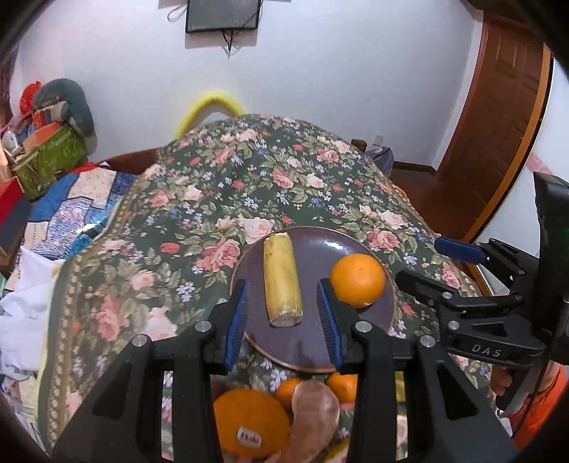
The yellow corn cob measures 37 mm across.
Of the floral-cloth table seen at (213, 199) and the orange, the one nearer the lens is the orange.
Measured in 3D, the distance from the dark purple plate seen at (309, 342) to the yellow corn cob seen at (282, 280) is 73 mm.
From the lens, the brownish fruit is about 133 mm away.
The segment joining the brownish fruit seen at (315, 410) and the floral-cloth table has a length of 342 mm.
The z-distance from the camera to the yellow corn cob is 222 mm.
